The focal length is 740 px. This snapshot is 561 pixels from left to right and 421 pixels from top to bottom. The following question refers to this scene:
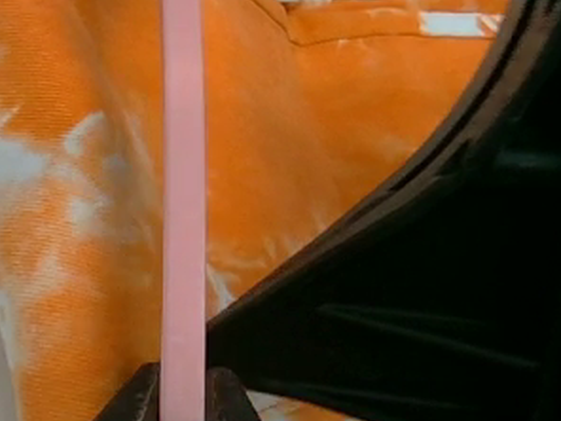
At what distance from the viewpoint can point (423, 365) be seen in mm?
154

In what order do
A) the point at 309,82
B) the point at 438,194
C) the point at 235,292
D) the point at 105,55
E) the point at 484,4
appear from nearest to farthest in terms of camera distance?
1. the point at 438,194
2. the point at 105,55
3. the point at 235,292
4. the point at 309,82
5. the point at 484,4

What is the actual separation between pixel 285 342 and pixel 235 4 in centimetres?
15.2

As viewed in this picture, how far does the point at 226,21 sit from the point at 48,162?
0.382ft

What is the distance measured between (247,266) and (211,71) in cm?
6.5

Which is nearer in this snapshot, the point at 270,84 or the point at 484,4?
the point at 270,84

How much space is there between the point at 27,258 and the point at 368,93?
18.5 cm

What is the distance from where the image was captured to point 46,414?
14.5cm

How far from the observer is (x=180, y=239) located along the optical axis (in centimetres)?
11.8

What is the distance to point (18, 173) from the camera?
15.9cm

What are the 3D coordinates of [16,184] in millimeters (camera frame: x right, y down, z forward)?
(-58, -6, 158)

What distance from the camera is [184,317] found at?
0.377ft

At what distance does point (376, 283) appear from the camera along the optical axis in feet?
0.50

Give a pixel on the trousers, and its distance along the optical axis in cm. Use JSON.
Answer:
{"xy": [84, 173], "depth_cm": 16.1}

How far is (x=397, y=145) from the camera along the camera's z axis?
0.980 feet

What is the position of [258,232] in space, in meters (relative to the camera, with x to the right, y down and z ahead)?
(-0.007, 0.007, 0.232)

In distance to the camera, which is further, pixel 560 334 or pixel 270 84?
pixel 270 84

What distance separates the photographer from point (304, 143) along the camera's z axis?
0.909 ft
